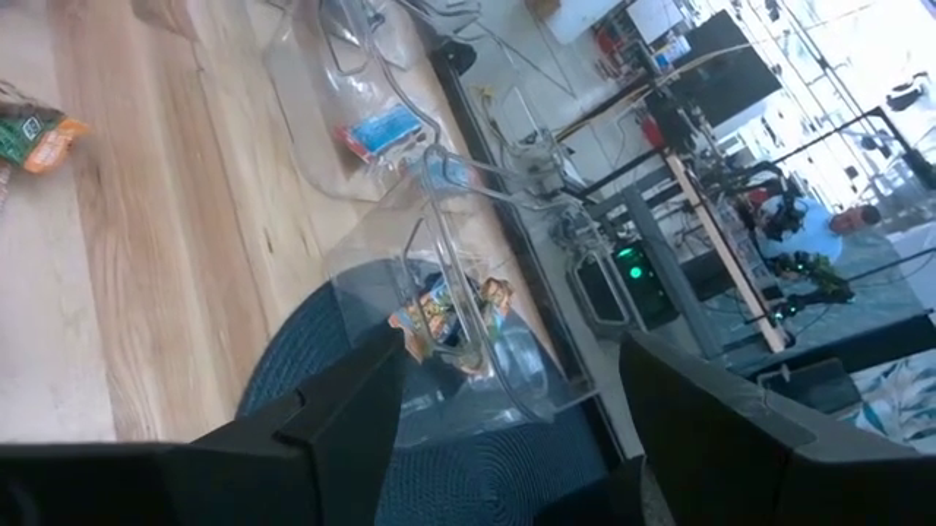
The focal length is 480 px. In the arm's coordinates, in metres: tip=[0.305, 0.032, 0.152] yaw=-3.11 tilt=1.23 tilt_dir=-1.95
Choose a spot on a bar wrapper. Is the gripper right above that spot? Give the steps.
Bar wrapper: at (40, 132)
Spot straight below the gripper: (183, 482)
Offset right in the image ≈ -0.114 m
Offset up in the image ≈ 0.126 m
Image right, in the arm's axes = (cos(yaw), sin(yaw)) = (cos(-3.11), sin(-3.11)) = (-1.000, -0.032)
Image up, in the arm's axes = (-sin(yaw), cos(yaw)) = (0.032, -1.000)
Move = offset right * image right + offset up * image up = -0.114 * (-1.000, -0.032) + 0.126 * (0.032, -1.000) = (0.118, -0.122) m
Goal = tip + move = (0.305, 0.032) + (0.118, -0.122) = (0.423, -0.090) m
Distance to move = sqrt(0.118^2 + (-0.122)^2) = 0.170 m
Lined up (within 0.02 m)? 0.170 >= 0.02, so no
